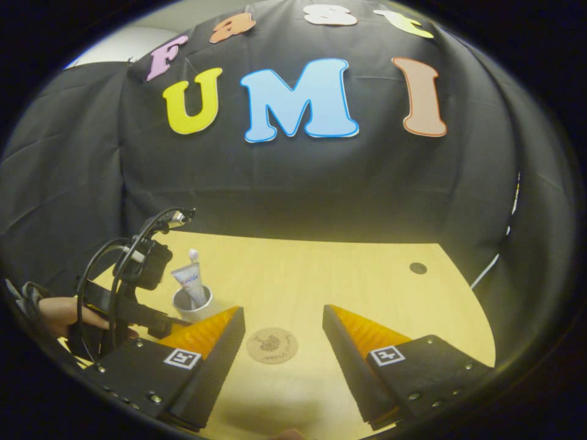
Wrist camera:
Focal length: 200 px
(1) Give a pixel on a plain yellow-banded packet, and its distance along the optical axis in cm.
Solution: I'd need a view that shows the plain yellow-banded packet, and this one doesn't.
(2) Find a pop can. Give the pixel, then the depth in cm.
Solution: I can't see the pop can here.
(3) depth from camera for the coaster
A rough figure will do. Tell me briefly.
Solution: The distance between the lens and the coaster is 29 cm.
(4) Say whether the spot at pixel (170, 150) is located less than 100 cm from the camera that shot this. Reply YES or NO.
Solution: YES
